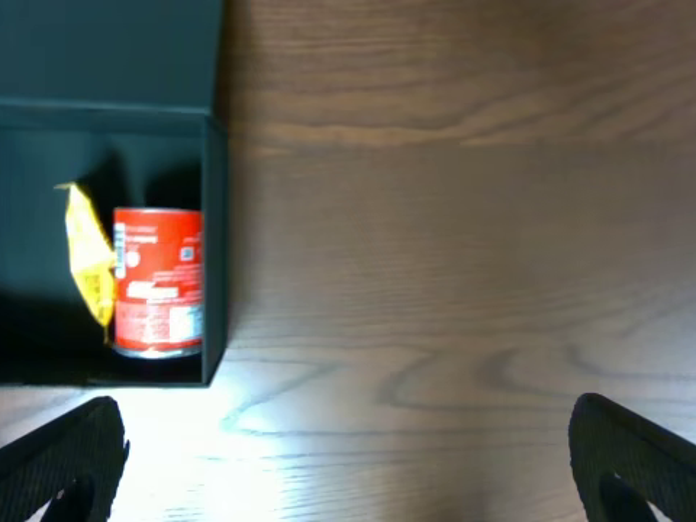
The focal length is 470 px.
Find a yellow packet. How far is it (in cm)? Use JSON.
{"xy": [90, 247], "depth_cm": 33.2}
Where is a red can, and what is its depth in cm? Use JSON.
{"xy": [158, 232], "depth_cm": 31.1}
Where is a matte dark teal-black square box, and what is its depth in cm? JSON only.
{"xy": [45, 93], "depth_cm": 28.5}
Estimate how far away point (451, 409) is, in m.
0.42
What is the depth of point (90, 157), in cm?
36.5
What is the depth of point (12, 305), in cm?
37.2
